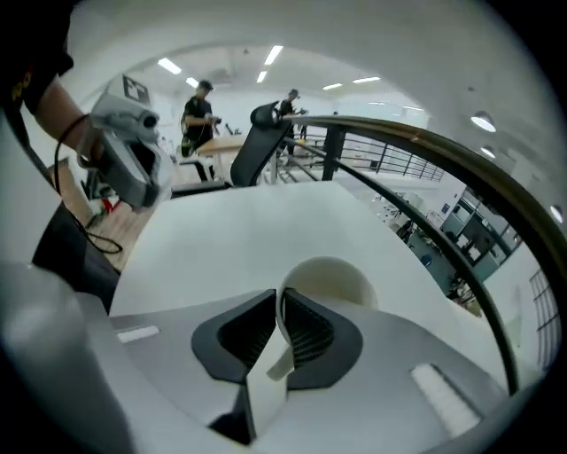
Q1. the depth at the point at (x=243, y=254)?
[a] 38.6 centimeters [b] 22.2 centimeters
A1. [b] 22.2 centimeters

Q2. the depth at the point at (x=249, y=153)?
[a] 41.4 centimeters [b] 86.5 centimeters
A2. [b] 86.5 centimeters

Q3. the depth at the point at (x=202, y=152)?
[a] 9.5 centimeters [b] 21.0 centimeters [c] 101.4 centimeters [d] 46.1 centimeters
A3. [c] 101.4 centimeters

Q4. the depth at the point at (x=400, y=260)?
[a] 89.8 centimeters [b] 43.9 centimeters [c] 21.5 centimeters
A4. [c] 21.5 centimeters

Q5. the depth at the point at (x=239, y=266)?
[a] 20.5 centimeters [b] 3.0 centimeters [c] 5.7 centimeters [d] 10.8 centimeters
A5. [a] 20.5 centimeters

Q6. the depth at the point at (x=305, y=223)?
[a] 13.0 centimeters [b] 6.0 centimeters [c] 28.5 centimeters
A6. [c] 28.5 centimeters

